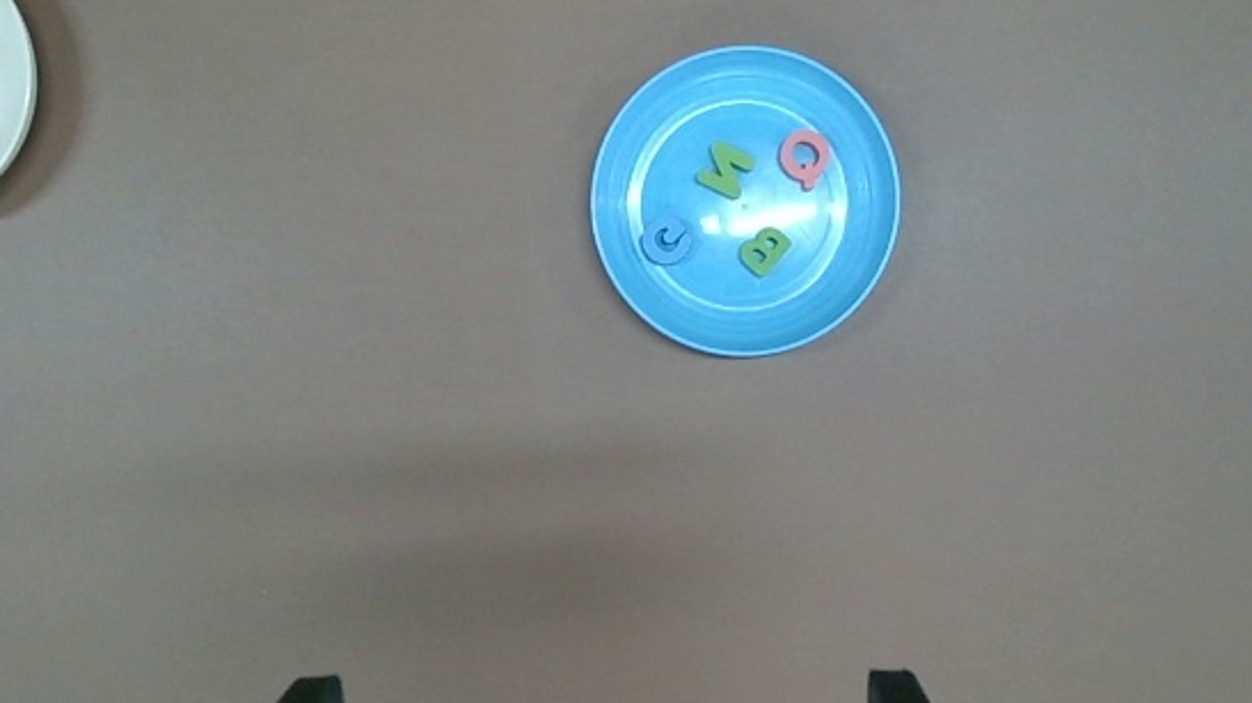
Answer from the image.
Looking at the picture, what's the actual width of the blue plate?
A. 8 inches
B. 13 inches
A.

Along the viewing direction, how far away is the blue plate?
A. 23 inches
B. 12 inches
A.

